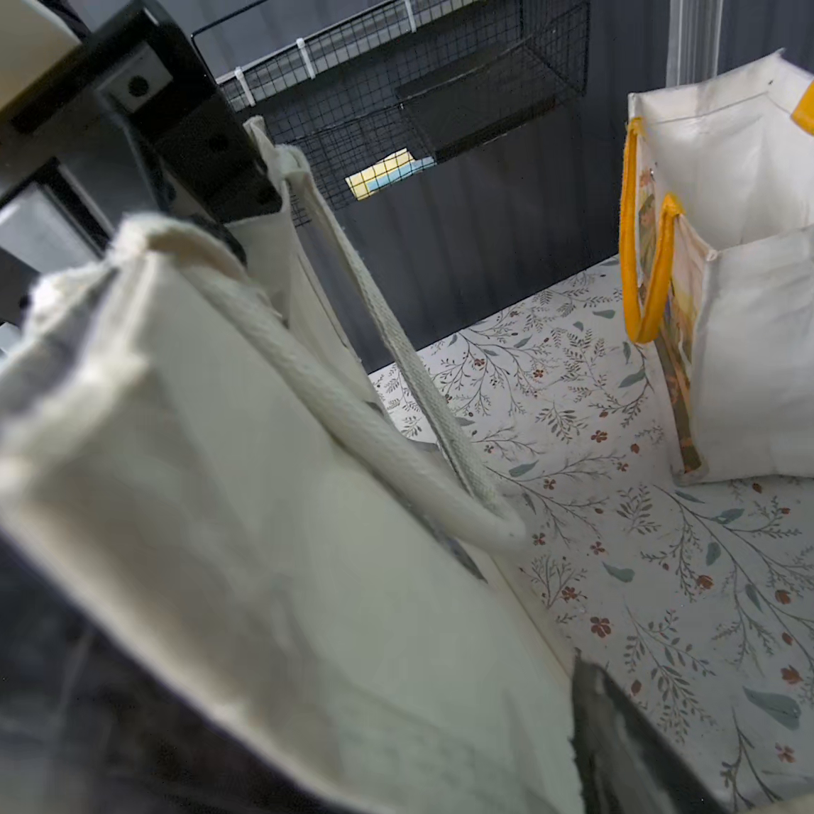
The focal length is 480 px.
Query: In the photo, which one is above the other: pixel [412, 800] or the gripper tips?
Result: the gripper tips
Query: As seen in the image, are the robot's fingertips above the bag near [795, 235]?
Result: no
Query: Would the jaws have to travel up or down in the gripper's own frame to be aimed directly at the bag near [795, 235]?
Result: up
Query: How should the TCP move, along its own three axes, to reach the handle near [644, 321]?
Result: right by 192 mm, down by 33 mm, forward by 369 mm
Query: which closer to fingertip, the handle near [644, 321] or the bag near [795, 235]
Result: bag
